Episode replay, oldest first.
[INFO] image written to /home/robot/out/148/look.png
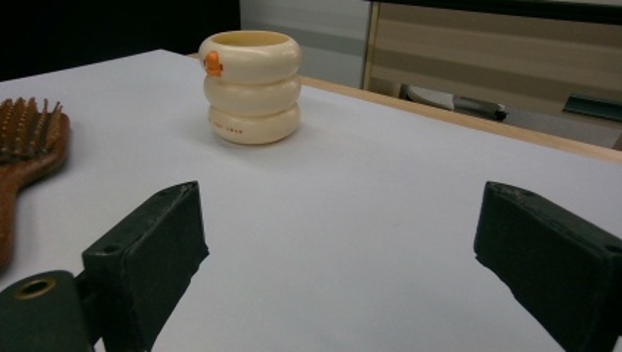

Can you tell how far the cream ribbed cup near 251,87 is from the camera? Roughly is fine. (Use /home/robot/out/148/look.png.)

12in.

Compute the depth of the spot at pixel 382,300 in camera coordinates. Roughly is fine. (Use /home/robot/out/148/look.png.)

8in.

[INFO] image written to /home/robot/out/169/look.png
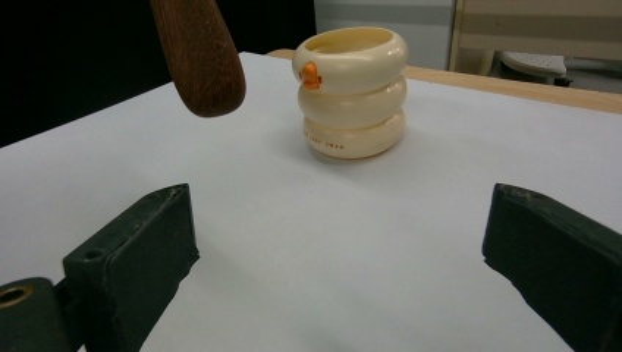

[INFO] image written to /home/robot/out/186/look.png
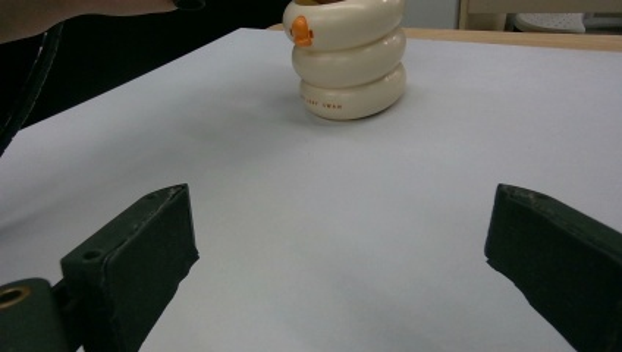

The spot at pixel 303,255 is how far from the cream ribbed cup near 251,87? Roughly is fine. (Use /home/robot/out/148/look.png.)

7in.

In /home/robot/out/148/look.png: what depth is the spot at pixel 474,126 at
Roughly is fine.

17in.

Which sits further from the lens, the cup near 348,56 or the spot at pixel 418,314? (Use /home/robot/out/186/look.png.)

The cup near 348,56.

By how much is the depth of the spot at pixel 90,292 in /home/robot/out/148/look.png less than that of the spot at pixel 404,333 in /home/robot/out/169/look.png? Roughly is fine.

4in.

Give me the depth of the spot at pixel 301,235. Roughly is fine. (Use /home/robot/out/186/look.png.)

8in.

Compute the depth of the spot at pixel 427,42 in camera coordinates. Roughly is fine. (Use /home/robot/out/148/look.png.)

52in.

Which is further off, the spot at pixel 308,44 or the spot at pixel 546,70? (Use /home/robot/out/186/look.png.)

The spot at pixel 546,70.

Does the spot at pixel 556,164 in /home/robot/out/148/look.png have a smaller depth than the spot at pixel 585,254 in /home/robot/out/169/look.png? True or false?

False.

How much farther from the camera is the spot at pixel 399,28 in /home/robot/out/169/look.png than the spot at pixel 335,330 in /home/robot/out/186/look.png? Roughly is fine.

51in.

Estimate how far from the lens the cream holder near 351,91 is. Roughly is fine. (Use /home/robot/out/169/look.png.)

10in.

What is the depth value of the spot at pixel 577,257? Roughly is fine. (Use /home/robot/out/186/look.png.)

3in.

